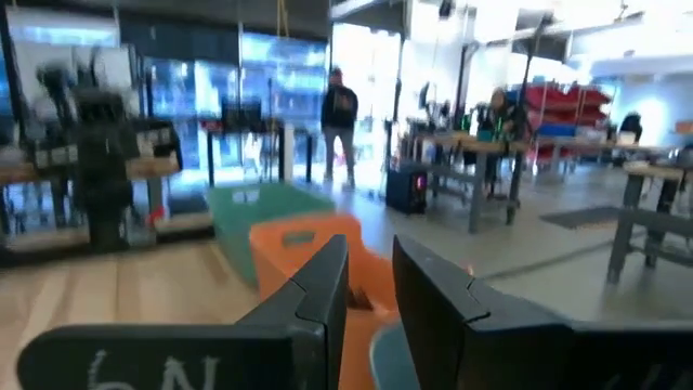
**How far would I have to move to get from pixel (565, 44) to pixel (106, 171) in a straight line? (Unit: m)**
6.25

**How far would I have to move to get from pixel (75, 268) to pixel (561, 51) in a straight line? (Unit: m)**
6.25

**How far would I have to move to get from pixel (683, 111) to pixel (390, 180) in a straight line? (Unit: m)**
3.78

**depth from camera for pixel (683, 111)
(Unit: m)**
4.29

